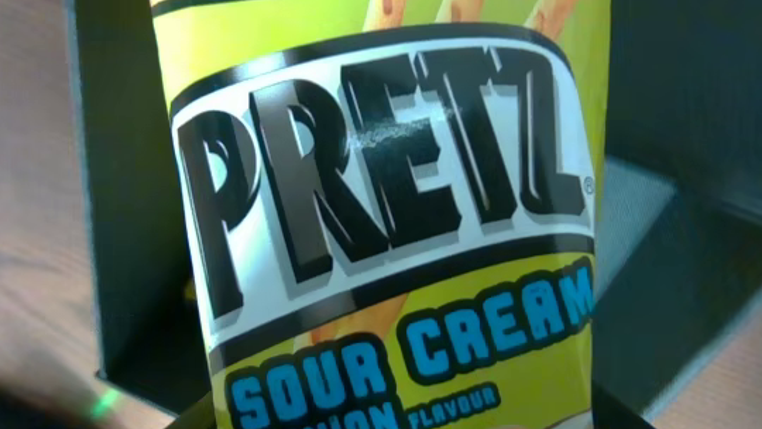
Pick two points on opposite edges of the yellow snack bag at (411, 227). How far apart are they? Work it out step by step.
Physical size ≈ 5.7 cm
Opposite edges: (188, 227), (593, 227)
Apparent size = 593 − 188 = 405 px
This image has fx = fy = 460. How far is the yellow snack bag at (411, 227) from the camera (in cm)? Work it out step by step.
Distance = focal length × physical size ÷ apparent size = 460 × 5.7 ÷ 405 = 6.5 cm
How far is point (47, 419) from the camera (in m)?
0.43
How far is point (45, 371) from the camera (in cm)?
39.1
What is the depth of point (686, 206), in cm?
17.7
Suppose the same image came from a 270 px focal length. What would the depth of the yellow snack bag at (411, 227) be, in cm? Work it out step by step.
Distance = focal length × physical size ÷ apparent size = 270 × 5.7 ÷ 405 = 3.8 cm
